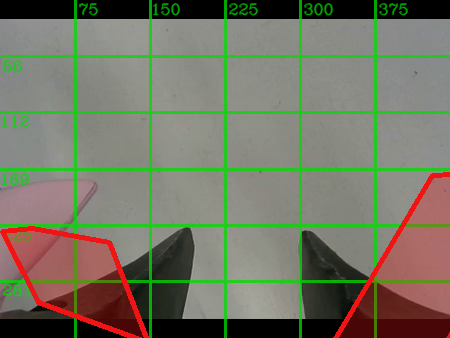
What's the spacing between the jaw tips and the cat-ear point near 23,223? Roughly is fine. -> It's 8 centimetres.
